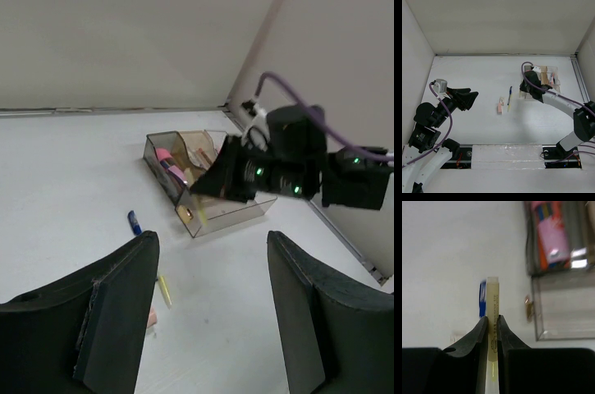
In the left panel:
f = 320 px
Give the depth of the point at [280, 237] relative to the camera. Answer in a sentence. I'd estimate 0.13 m.
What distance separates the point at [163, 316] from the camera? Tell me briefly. Depth: 0.50 m.
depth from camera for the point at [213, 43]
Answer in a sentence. It's 0.86 m away.
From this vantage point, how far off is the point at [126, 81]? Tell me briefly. Around 0.80 m.
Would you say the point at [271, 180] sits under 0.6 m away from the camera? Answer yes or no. Yes
